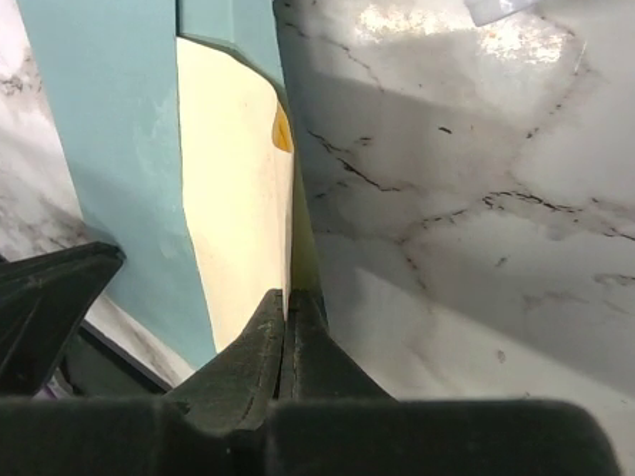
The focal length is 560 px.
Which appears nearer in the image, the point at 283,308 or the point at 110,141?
the point at 283,308

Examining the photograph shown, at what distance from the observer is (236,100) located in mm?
151

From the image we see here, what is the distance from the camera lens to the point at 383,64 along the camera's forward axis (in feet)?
0.394

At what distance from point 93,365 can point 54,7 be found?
291 mm

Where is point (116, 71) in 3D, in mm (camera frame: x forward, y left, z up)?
(185, 67, 56)

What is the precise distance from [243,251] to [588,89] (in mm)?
122

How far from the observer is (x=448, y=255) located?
13.6cm

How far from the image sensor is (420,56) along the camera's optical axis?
0.113m

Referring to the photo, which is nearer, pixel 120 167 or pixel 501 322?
pixel 501 322

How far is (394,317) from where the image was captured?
0.162 m

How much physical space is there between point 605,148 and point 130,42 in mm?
138

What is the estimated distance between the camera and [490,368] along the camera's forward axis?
0.484 ft

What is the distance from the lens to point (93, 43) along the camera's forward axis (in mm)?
185

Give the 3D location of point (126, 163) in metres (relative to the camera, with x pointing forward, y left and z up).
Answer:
(0.214, 0.073, 0.029)

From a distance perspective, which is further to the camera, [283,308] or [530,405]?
[283,308]

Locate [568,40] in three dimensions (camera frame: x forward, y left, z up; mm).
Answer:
(94, -43, 33)

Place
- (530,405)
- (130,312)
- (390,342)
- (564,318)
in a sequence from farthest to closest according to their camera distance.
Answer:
(130,312) → (390,342) → (564,318) → (530,405)

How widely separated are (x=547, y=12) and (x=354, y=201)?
68 millimetres

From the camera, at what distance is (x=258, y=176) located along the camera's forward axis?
16.1 centimetres

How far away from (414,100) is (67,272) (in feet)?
0.620

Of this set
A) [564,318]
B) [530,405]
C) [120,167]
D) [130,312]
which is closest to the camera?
[530,405]

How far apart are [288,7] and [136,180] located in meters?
0.113

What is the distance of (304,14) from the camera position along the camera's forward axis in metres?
0.126
